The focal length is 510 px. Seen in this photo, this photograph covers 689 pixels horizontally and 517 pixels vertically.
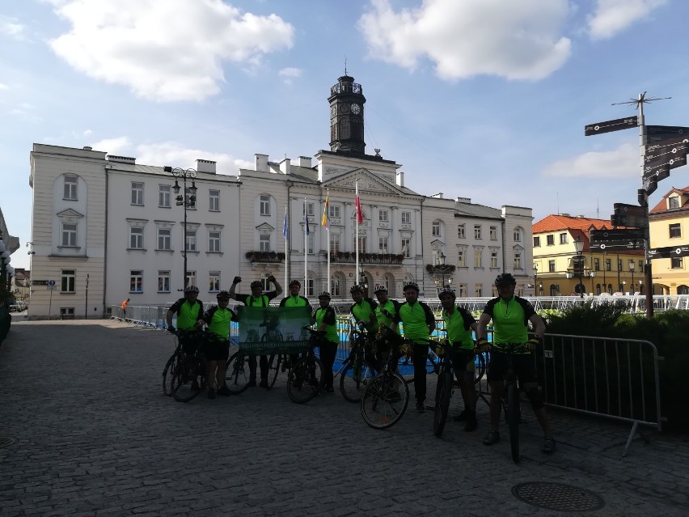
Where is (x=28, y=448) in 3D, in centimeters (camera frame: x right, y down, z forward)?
(-376, 226, 607)

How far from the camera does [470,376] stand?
7.07 m

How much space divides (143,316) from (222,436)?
26.1m

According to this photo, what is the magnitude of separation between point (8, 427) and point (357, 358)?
5.15 meters

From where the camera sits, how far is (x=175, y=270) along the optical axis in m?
45.1

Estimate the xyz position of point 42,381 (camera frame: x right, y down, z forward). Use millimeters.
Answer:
(-6509, 2649, 10992)

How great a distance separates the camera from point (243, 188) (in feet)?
161

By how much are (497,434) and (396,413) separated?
1.35 meters

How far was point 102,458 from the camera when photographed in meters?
5.74

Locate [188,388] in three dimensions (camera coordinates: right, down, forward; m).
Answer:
(-2.80, 2.34, 9.17)

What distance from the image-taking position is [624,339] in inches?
258

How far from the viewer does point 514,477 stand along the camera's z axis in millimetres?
5211

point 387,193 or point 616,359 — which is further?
point 387,193

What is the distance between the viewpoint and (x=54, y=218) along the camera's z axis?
41.1 metres

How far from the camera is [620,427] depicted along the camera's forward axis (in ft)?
23.2

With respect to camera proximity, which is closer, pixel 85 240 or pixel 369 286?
pixel 85 240

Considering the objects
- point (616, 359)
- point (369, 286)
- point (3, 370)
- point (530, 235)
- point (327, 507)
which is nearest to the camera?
point (327, 507)

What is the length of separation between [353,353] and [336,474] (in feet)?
11.3

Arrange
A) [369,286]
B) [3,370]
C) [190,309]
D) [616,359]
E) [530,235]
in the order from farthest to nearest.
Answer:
[530,235] → [369,286] → [3,370] → [190,309] → [616,359]

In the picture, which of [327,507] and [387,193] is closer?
[327,507]

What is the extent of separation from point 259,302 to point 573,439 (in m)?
6.03

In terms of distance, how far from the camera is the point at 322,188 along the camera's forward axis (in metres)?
53.0

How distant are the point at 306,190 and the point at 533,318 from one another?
155 ft
